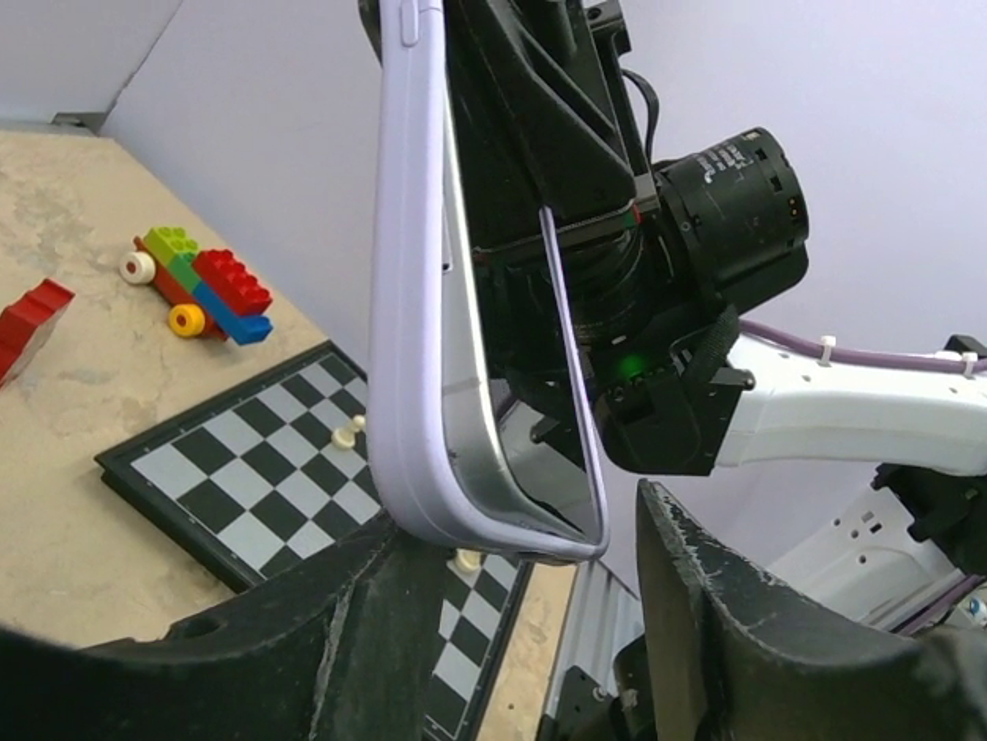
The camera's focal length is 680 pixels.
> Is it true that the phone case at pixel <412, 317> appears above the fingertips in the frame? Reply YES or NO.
YES
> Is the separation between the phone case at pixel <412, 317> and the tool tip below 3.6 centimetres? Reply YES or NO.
NO
